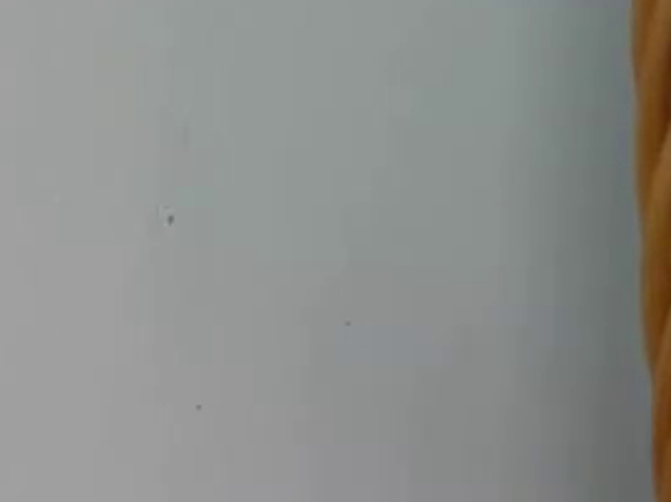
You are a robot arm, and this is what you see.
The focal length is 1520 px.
Using depth, how far is the spot at pixel (408, 70) from the spot at pixel (418, 463)? A rough figure will do.
approx. 7 cm
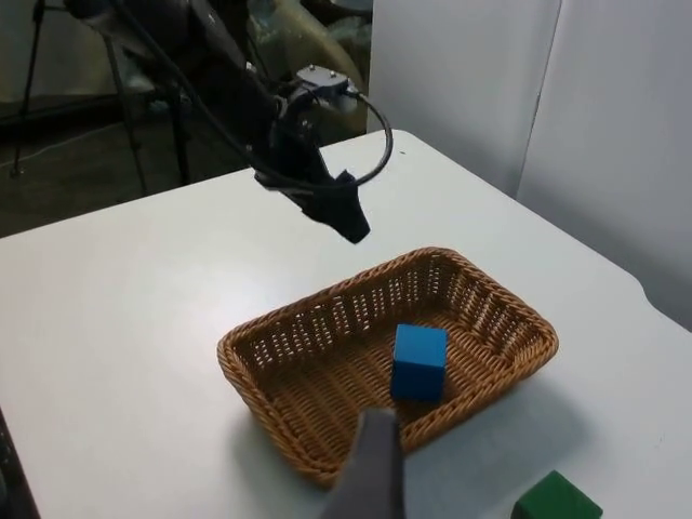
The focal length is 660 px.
Using depth, how far is the spot at pixel (688, 171) from the spot at pixel (195, 374)? A rough figure will do.
approx. 61 cm
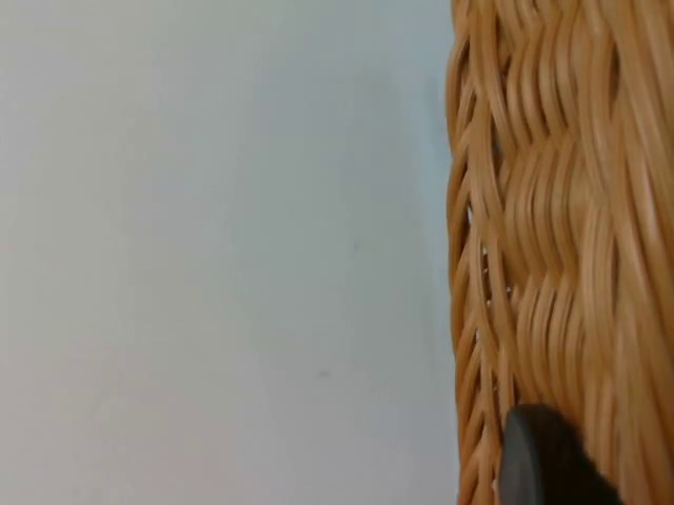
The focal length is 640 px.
Using depth, how far is the spot at pixel (8, 137) from the spot at pixel (225, 385)? A rough figure will do.
approx. 15 cm
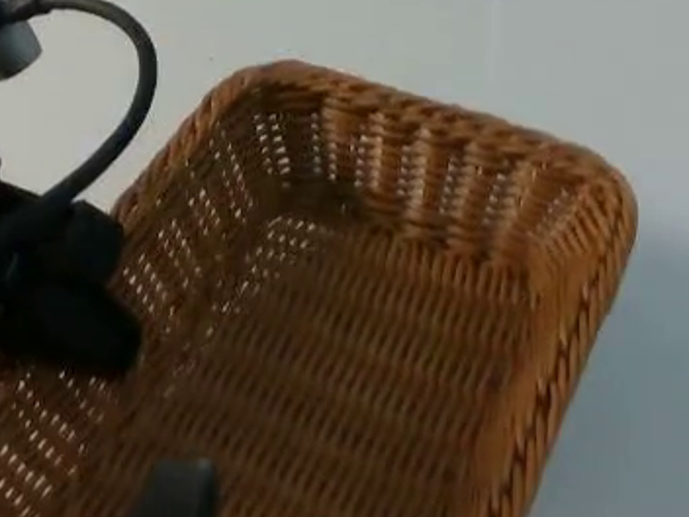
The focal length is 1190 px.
Using depth, how far is the spot at pixel (613, 378) from the spot at pixel (151, 367)? A rough figure will do.
approx. 20 cm
